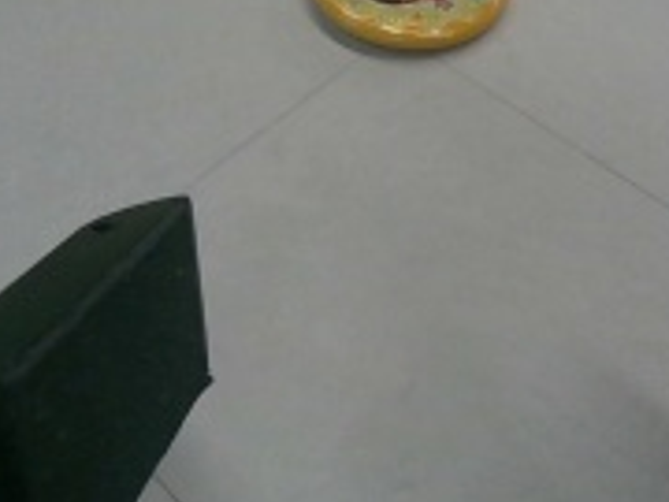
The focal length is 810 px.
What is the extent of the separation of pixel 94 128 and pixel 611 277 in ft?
0.332

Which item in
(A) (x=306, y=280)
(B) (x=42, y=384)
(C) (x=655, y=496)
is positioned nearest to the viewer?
(B) (x=42, y=384)

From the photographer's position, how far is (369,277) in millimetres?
141

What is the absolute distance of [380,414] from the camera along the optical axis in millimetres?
129

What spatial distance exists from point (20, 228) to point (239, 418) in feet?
0.177

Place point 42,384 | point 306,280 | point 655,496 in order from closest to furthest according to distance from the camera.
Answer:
point 42,384 → point 655,496 → point 306,280

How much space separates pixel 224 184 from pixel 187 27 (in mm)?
43

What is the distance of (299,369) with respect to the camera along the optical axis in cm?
13.3

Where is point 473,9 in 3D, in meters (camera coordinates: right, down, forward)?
(0.030, -0.051, 0.166)

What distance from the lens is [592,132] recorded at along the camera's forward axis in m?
0.154

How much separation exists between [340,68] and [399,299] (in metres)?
0.055

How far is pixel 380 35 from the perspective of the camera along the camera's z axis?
0.165m

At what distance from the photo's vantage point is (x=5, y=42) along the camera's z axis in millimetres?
176

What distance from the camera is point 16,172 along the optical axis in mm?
158

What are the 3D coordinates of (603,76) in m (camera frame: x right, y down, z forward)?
(0.057, -0.037, 0.162)

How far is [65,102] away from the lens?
0.546ft

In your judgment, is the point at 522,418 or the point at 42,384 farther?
the point at 522,418

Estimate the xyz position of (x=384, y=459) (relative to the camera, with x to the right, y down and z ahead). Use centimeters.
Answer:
(0.8, 3.1, 12.5)

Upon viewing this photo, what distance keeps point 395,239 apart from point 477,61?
0.047m

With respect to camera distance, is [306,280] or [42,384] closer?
[42,384]

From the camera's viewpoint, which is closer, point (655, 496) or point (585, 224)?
point (655, 496)

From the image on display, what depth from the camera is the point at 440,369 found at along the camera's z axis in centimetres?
13.2
